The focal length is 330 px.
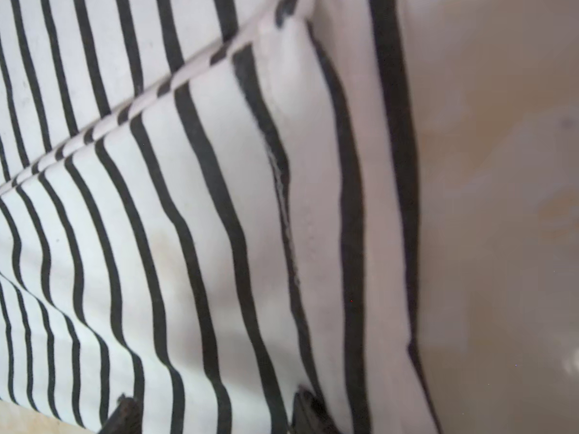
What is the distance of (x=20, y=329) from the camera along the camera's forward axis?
14.2 cm

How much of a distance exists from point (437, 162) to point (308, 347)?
0.054 m

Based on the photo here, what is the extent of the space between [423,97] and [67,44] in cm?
10.9

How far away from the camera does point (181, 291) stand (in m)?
0.105

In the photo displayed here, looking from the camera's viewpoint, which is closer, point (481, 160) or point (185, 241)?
point (481, 160)

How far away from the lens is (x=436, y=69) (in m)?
0.078

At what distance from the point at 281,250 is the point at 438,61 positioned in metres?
0.053

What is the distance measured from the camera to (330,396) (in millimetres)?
91

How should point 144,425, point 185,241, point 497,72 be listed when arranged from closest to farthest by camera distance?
point 497,72 < point 185,241 < point 144,425

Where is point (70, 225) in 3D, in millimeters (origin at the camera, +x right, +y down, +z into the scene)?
(-85, 3, 111)

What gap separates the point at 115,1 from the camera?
90mm

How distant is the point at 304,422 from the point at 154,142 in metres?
0.083

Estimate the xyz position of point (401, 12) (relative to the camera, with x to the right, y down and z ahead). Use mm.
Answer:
(23, -41, 78)

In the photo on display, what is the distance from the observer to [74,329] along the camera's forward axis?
12.7cm

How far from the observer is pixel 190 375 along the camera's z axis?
11.0 cm

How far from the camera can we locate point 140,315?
0.112 m

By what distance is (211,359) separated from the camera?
0.105 m

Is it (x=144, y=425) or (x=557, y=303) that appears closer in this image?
(x=557, y=303)

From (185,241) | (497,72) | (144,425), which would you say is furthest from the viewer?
(144,425)

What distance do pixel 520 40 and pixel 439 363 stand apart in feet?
0.214

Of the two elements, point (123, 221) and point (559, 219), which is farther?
point (123, 221)

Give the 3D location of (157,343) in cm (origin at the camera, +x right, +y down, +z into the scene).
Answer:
(-4.9, 4.4, 11.2)

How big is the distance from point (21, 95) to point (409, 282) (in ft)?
0.486
